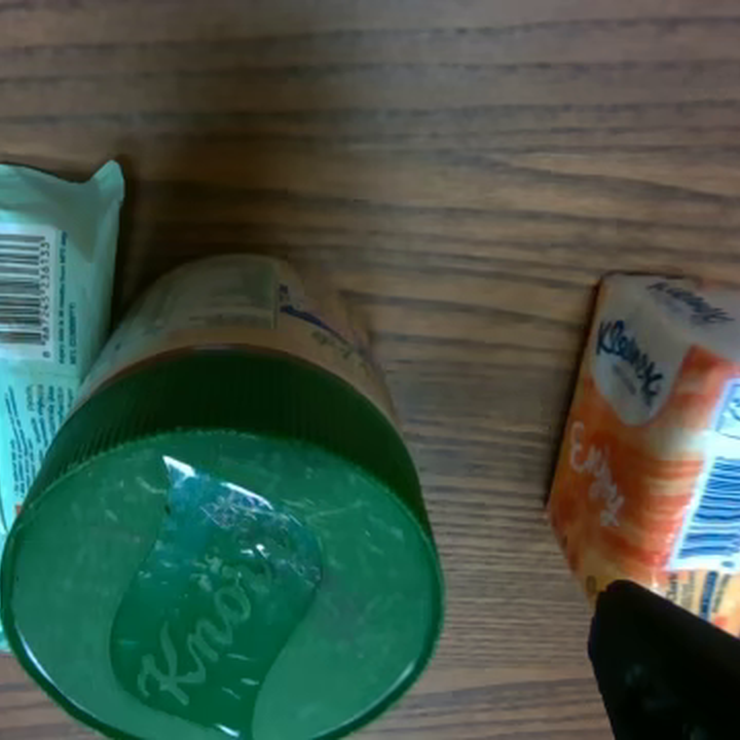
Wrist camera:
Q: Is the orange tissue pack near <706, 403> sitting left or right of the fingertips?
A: Going by the photo, right.
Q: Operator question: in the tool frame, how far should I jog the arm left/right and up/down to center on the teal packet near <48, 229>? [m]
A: Move 0.050m left and 0.039m up.
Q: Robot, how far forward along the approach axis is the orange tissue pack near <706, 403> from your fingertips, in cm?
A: 3.7cm ahead.
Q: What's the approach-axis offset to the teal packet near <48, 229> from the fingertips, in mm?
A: Looks like 69mm.
